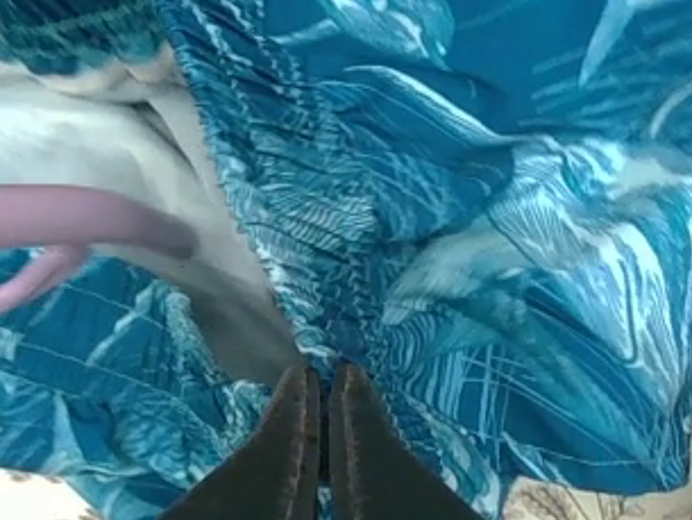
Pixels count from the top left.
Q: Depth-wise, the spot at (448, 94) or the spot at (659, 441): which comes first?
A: the spot at (659, 441)
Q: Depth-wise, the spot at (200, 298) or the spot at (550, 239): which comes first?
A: the spot at (550, 239)
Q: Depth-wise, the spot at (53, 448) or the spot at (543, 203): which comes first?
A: the spot at (543, 203)
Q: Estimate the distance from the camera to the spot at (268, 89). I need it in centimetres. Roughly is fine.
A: 18 centimetres
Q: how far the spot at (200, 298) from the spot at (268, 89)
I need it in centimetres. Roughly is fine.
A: 8 centimetres
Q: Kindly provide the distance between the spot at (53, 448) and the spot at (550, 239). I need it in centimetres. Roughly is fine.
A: 15 centimetres
